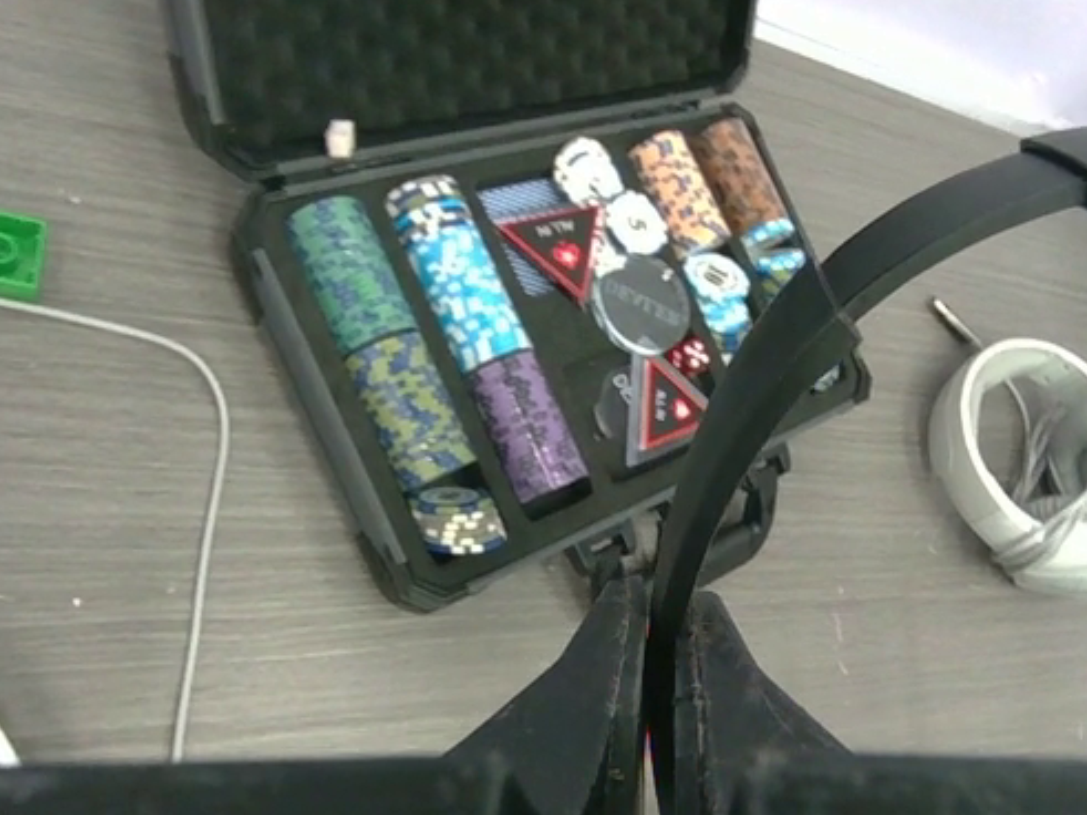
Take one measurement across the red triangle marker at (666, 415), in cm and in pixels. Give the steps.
Actual span ~ 5.1 cm
Endpoints: (664, 452), (670, 364)
Span in the image = sqrt((670 - 664)**2 + (452 - 364)**2) = 88 px
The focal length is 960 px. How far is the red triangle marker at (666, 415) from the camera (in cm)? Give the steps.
Depth = focal length * actual span / span in the image = 960 * 5.1 / 88 = 55.6 cm
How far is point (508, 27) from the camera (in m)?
0.498
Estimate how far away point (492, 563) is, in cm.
45.5
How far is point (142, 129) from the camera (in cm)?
46.2
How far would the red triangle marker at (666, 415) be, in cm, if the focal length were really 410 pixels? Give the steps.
Depth = focal length * actual span / span in the image = 410 * 5.1 / 88 = 23.8 cm
